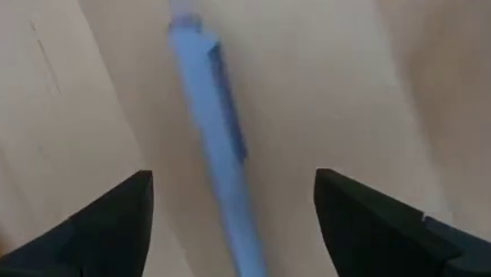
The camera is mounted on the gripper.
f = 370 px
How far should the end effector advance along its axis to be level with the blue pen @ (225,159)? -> 1.5cm or so.
